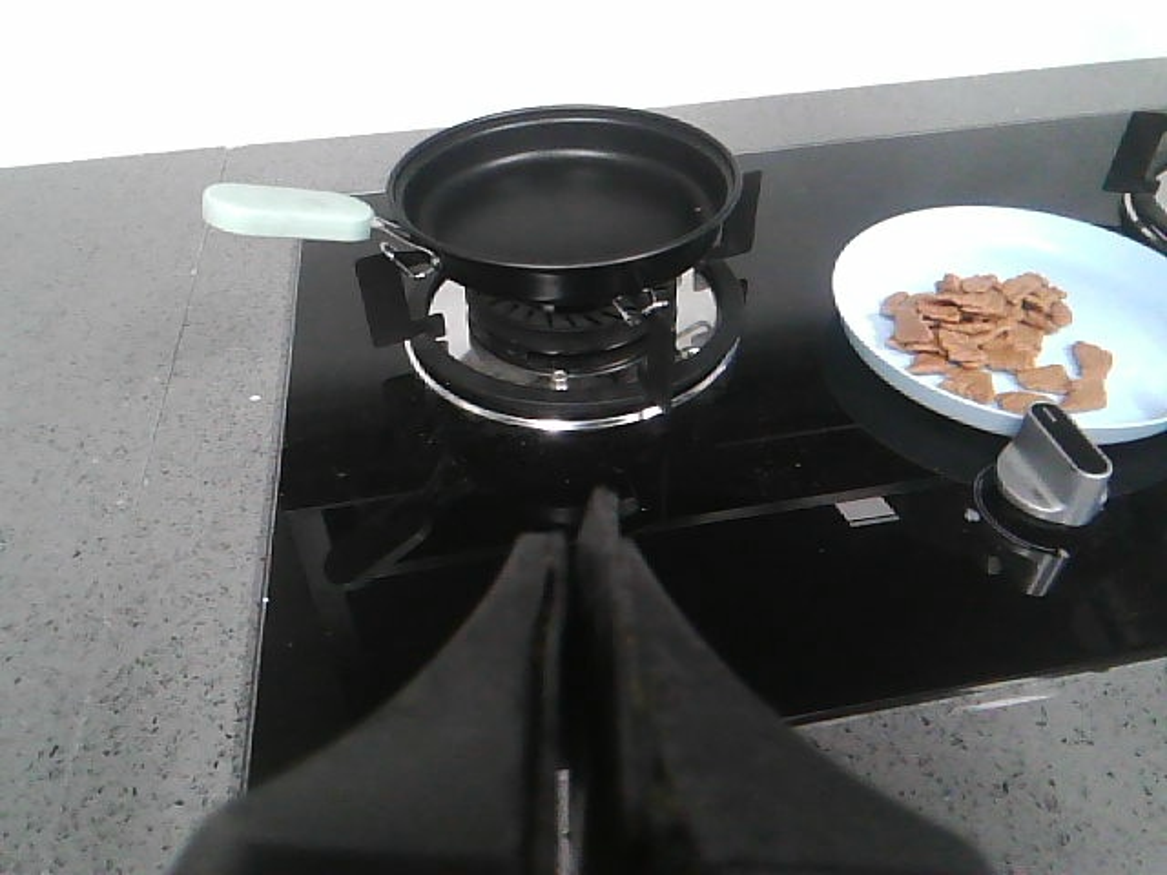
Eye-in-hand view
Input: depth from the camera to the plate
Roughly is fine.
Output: 16 in
